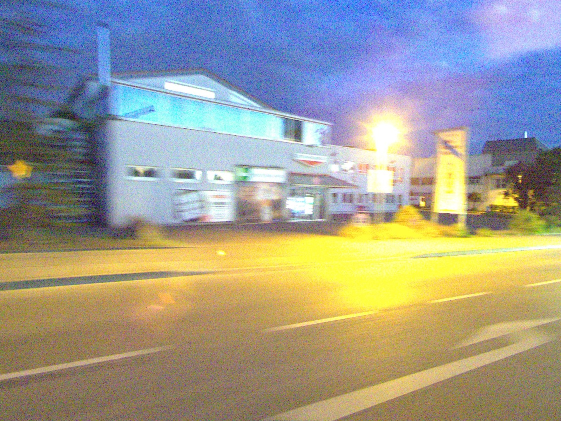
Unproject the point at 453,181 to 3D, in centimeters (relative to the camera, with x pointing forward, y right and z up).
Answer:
(1762, 884, 141)

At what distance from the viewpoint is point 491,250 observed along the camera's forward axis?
12881mm

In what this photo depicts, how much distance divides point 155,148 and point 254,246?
9980 mm

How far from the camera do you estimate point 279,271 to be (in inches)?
321

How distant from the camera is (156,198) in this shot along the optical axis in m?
18.0

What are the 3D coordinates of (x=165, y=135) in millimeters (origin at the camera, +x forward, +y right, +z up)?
(18198, -6058, 3805)

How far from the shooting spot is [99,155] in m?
19.0

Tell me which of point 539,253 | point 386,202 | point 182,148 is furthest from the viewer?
point 386,202

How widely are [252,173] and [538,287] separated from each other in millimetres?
16413

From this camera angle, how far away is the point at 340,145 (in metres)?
34.8

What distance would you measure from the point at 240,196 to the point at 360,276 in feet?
45.9

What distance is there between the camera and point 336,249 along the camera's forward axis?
36.4 ft

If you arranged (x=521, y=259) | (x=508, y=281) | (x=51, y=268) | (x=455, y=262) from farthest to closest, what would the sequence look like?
(x=521, y=259)
(x=455, y=262)
(x=508, y=281)
(x=51, y=268)

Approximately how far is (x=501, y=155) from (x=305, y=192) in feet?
170

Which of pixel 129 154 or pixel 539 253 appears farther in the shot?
pixel 129 154

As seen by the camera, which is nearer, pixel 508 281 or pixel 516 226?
pixel 508 281

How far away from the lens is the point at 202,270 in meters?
7.59

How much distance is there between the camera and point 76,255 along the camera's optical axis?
26.5 feet

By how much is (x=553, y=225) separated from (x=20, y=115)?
26.3 m

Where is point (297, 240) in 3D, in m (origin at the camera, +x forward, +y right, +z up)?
(13.37, 0.64, -1.10)

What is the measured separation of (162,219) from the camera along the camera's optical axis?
59.9 feet

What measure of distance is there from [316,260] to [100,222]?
14.5 m
